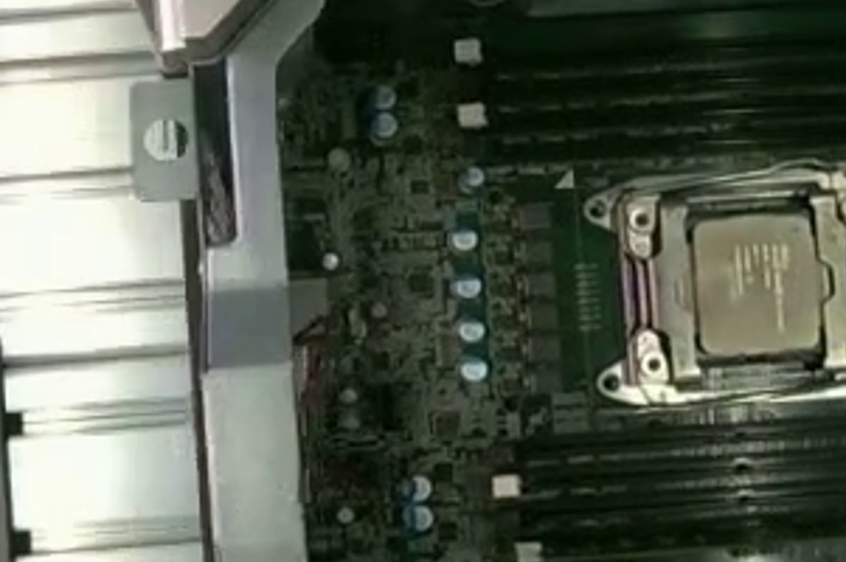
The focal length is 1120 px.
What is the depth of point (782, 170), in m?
0.36
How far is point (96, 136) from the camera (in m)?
0.38
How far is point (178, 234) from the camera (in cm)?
37.4
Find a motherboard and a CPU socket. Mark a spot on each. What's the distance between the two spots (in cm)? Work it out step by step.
Motherboard: at (743, 391), depth ≈ 35.5 cm
CPU socket: at (749, 268), depth ≈ 35.3 cm
Difference across the image ≈ 3.9 cm
Depth difference = 35.5 - 35.3 = 0.2 cm
Straight-line distance = sqrt(difference across the image^2 + depth difference^2) = sqrt(3.9^2 + 0.2^2) = 3.9 cm
